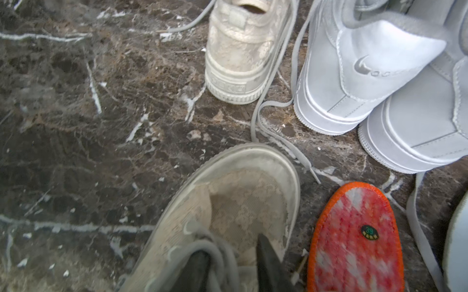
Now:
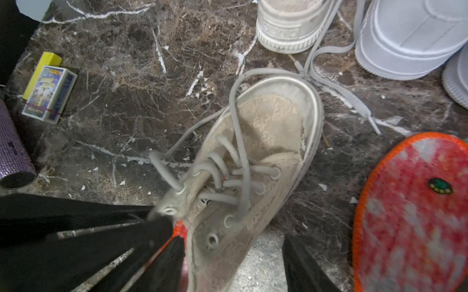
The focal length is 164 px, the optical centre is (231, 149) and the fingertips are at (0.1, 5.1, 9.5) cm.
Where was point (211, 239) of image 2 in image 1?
out of view
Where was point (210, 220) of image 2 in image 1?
out of view
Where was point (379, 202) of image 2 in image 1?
[326, 255]
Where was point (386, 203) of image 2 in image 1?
[332, 256]
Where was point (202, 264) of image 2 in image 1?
out of view
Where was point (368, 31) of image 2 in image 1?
[302, 94]
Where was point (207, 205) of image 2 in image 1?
out of view
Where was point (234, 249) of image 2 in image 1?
out of view
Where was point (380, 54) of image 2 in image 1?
[313, 115]
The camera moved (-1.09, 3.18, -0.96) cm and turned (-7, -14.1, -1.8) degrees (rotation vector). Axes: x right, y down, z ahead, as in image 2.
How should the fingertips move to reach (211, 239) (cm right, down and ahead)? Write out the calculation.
Match in image 1: out of view, so can't triangulate
Depth by eye ≈ 11.2 cm
Right of the camera ≈ -1.3 cm
Down from the camera ≈ 5.7 cm
From the fingertips = (right, down, depth) − fingertips = (-1.3, 5.7, 11.2) − (0.1, 5.1, 9.5) = (-1.4, 0.6, 1.7) cm
If I closed now, would that point be between the fingertips? maybe
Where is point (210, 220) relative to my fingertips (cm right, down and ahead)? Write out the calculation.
Match in image 1: out of view, so can't triangulate
Depth by eye ≈ 11.3 cm
Right of the camera ≈ -1.4 cm
Down from the camera ≈ 4.5 cm
From the fingertips = (right, down, depth) − fingertips = (-1.4, 4.5, 11.3) − (0.1, 5.1, 9.5) = (-1.5, -0.6, 1.8) cm
If I closed now, would that point be between the fingertips? no
